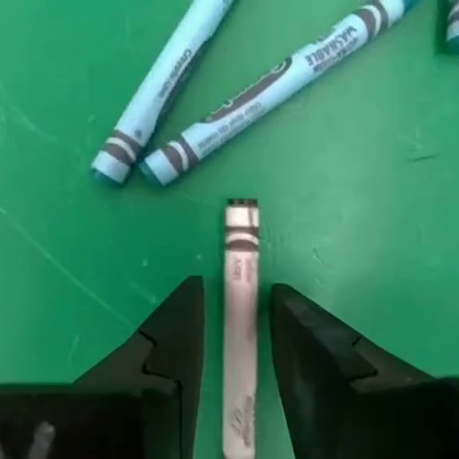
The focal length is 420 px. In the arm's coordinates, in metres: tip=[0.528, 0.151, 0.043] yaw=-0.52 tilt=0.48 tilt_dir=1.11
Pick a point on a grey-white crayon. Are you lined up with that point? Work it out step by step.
Grey-white crayon: pixel (239, 255)
Going straight down, the gripper lands at: (232, 301)
Error right in the picture ~ 0.002 m
Error up in the picture ~ 0.011 m
Picture right, in the arm's axes = (cos(yaw), sin(yaw)) = (cos(-0.52), sin(-0.52)) = (0.868, -0.497)
Picture up, in the arm's axes = (-sin(yaw), cos(yaw)) = (0.497, 0.868)
Move = error right * picture right + error up * picture up = 0.002 * (0.868, -0.497) + 0.011 * (0.497, 0.868) = (0.007, 0.009) m
New position = tip + move = (0.528, 0.151) + (0.007, 0.009) = (0.535, 0.160) m
Length of the move = sqrt(0.007**2 + 0.009**2) = 0.011 m
Lined up (within 0.02 m)? 0.011 < 0.02, so yes
